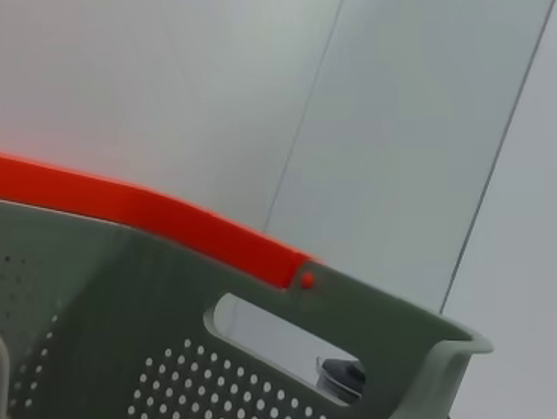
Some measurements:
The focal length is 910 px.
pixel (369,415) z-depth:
45.3 cm.
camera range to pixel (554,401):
92.6 cm.
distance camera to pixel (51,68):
49.6 cm.
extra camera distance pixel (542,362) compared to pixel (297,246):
20.4 cm.
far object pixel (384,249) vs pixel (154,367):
Pixel (384,249).
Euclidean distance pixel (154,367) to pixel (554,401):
53.6 cm.
